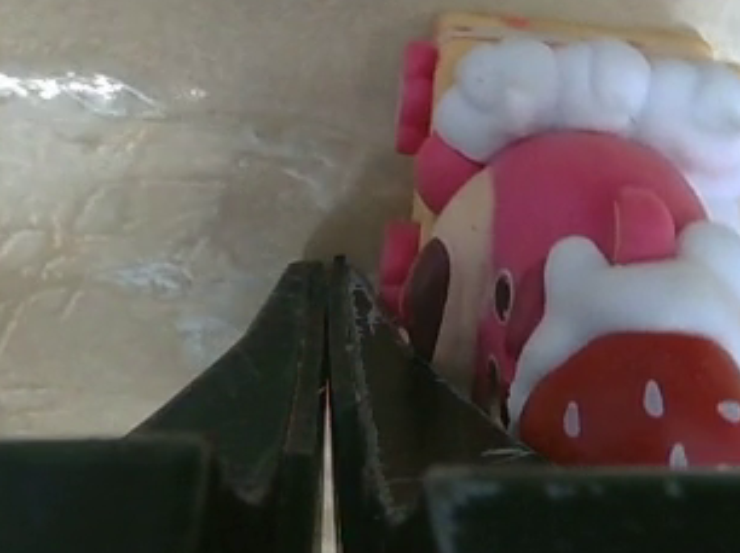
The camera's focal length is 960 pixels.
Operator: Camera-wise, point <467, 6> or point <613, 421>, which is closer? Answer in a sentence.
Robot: That would be point <613, 421>.
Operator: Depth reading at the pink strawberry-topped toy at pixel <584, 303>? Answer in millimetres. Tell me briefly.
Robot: Around 103 mm.
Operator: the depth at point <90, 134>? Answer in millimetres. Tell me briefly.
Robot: Looks like 146 mm.
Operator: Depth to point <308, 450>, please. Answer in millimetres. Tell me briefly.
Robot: 82 mm or so.
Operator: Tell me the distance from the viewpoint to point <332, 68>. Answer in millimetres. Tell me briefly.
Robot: Approximately 137 mm.
